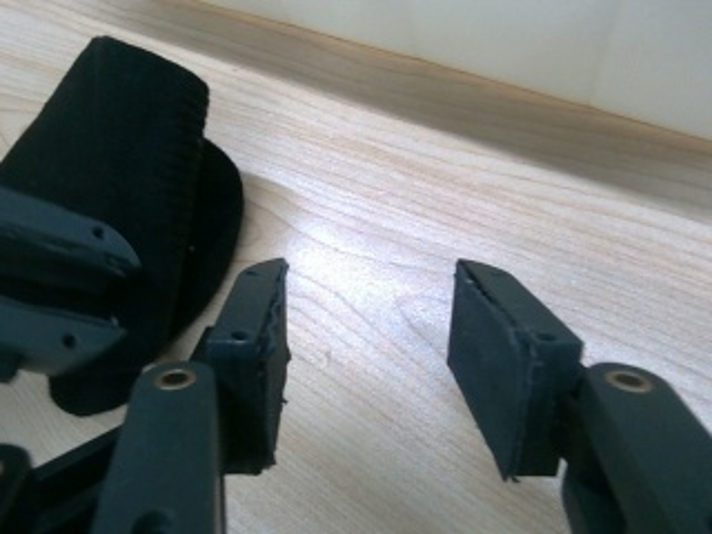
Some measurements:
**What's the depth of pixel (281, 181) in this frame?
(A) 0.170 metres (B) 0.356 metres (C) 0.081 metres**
A

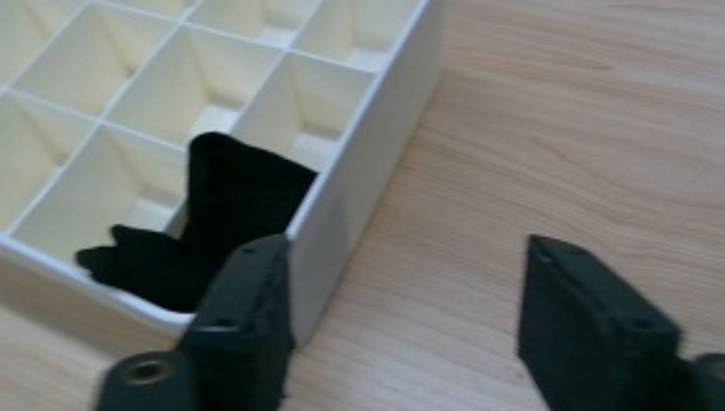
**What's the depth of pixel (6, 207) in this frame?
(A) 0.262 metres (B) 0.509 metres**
A

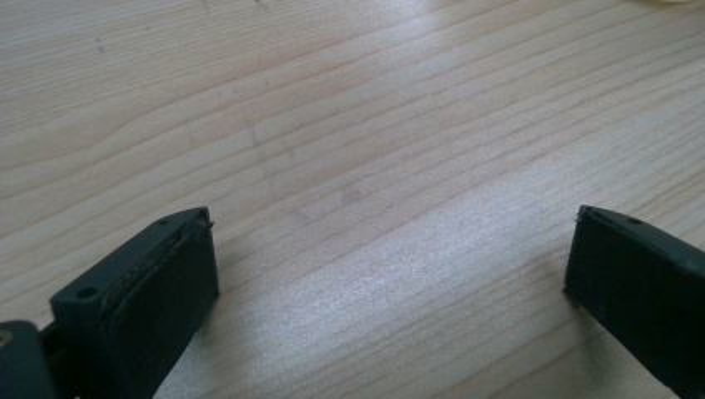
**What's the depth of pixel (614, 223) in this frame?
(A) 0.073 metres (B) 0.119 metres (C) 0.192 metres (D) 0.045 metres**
A

